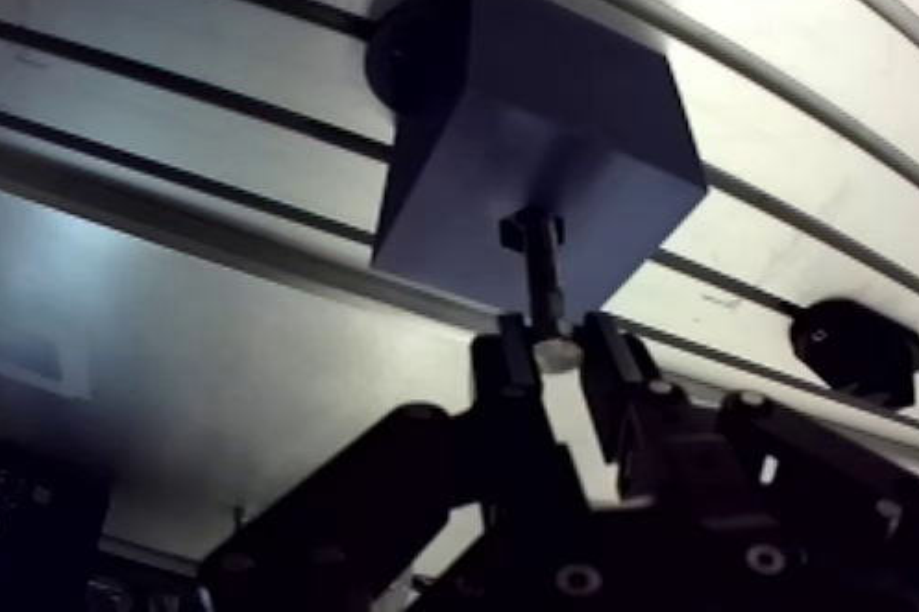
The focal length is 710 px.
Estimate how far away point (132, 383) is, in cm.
41.0
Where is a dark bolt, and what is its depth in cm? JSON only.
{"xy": [539, 272], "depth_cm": 18.8}
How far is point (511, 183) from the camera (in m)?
0.189
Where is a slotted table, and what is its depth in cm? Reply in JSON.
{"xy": [167, 315], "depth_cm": 35.1}
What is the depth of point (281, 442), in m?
0.450
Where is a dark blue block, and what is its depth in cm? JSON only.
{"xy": [546, 128], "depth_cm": 17.5}
